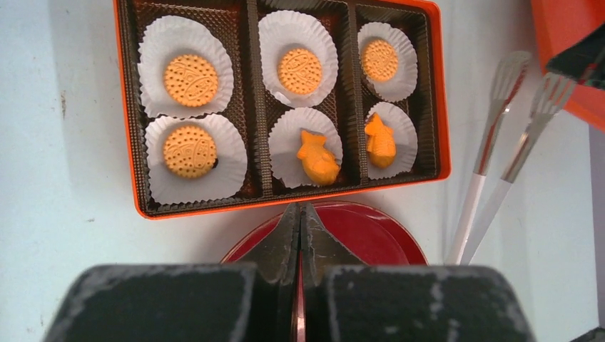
- Point to any box.
- column 436, row 106
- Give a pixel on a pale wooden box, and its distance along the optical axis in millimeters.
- I can't spot any pale wooden box.
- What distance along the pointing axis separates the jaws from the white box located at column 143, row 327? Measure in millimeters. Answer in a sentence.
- I can't answer that: there isn't a white box in the photo.
